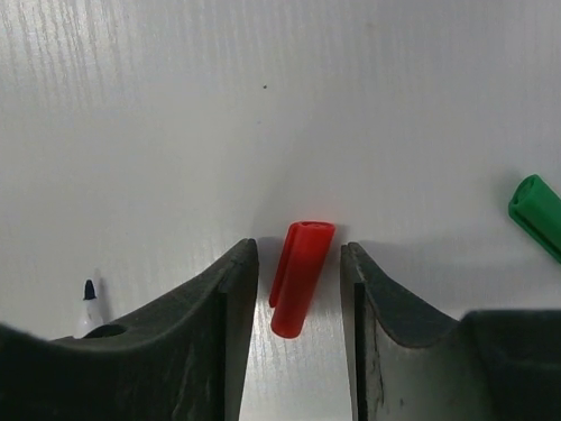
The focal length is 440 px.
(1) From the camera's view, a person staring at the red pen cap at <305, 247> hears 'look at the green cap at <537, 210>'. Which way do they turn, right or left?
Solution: Right
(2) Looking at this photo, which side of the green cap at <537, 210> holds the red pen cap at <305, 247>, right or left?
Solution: Left
